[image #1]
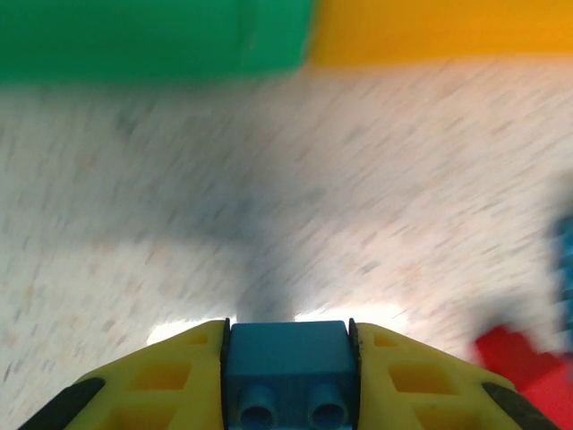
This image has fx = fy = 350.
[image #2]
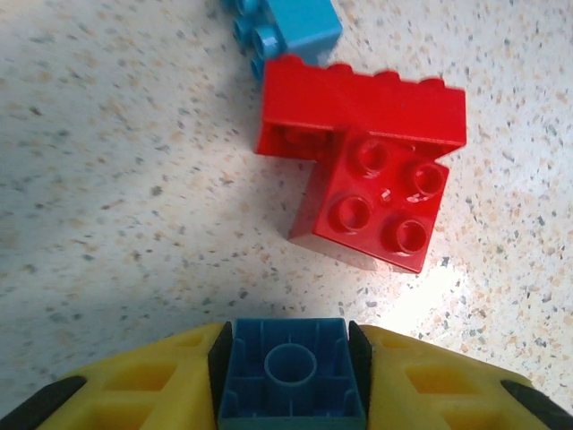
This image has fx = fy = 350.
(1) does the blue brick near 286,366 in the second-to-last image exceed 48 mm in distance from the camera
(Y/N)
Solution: Y.
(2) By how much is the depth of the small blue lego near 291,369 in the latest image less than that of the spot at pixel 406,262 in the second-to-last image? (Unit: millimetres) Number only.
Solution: 61
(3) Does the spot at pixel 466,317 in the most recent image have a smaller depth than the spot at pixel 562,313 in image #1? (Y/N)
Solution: Y.
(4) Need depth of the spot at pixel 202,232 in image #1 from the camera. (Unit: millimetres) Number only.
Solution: 132
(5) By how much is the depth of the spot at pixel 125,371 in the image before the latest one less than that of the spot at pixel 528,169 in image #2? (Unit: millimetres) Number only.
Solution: 82
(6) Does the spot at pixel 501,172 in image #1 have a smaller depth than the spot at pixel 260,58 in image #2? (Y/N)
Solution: N.
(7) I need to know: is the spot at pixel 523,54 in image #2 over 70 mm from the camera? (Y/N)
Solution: Y.
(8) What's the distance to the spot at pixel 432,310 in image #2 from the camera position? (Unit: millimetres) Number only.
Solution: 132
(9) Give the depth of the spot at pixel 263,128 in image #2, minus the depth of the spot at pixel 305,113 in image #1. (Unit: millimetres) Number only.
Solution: -26
